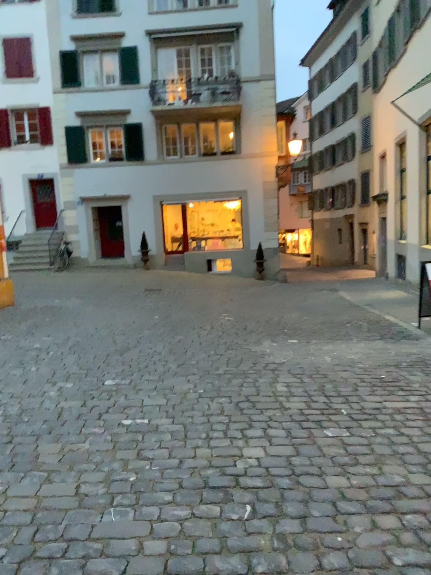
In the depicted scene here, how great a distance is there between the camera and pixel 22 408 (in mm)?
3566

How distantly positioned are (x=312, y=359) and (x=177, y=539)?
3146mm

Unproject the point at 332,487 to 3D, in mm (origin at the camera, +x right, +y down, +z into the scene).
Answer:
(608, 1065, 2455)

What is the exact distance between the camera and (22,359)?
190 inches

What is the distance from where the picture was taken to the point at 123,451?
2.87m

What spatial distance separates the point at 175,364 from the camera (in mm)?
4824

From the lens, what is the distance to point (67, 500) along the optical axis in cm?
233

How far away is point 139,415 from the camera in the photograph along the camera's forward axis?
345 centimetres

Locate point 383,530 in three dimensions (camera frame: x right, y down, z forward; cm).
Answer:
(75, 111, 212)

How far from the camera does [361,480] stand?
253 centimetres

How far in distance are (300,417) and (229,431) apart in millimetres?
570

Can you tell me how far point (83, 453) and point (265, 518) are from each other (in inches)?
47.6

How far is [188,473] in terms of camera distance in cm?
260

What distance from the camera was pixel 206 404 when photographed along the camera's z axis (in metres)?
3.70

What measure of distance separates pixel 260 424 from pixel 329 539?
1262mm

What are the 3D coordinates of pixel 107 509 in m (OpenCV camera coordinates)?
(-0.51, 1.09, 2.26)
